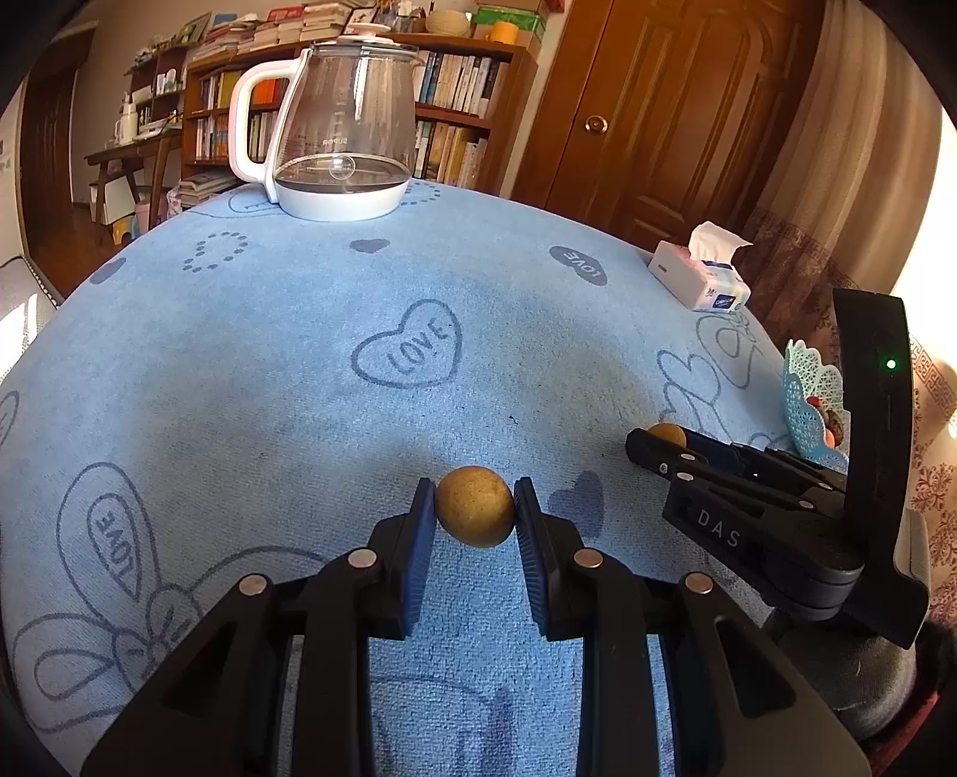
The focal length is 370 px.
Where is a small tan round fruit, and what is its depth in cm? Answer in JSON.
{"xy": [473, 500], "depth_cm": 10.6}
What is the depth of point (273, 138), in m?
0.255
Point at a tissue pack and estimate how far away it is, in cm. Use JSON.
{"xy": [706, 281], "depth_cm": 34.1}
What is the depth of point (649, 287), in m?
0.372
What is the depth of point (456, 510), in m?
0.106
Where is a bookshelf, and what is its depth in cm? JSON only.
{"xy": [500, 128], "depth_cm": 89.6}
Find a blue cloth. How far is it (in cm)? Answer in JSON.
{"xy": [250, 389], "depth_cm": 15.8}
